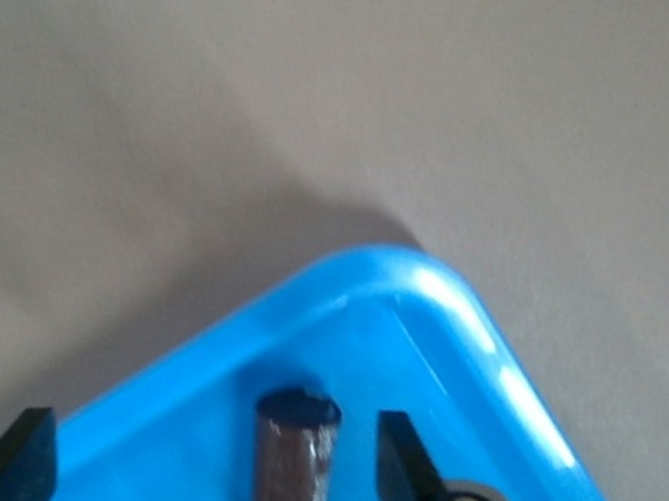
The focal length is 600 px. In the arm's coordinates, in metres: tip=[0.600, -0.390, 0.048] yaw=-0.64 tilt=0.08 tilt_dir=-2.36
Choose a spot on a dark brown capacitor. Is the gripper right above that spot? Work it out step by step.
Dark brown capacitor: pixel (298, 422)
Going straight down, the gripper lands at: (225, 373)
Error right in the picture: about 0.025 m
Error up in the picture: about -0.008 m
Picture right, in the arm's axes = (cos(yaw), sin(yaw)) = (cos(-0.64), sin(-0.64)) = (0.802, -0.597)
Picture up, in the arm's axes = (-sin(yaw), cos(yaw)) = (0.597, 0.802)
Move = error right * picture right + error up * picture up = 0.025 * (0.802, -0.597) + (-0.008) * (0.597, 0.802) = (0.015, -0.021) m
Target = tip + move = (0.600, -0.390) + (0.015, -0.021) = (0.615, -0.411) m
Length of the move = sqrt(0.015^2 + (-0.021)^2) = 0.026 m
Lined up (within 0.02 m)? 0.026 >= 0.02, so no
